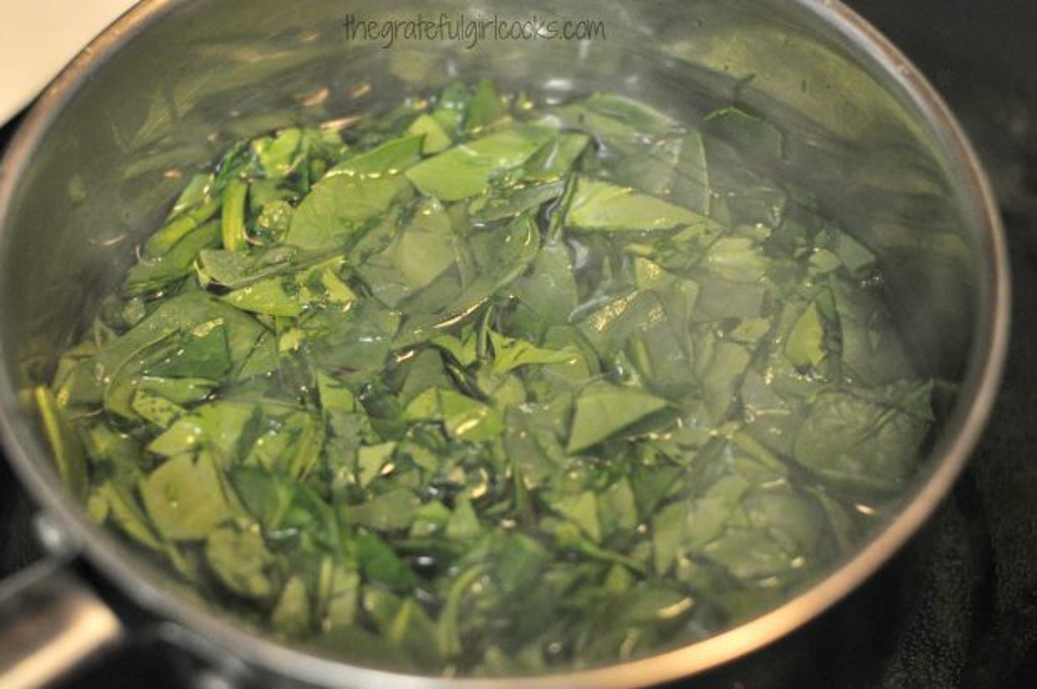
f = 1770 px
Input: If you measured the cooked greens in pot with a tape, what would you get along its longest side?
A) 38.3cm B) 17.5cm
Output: B
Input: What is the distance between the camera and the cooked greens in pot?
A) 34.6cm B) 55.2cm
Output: A
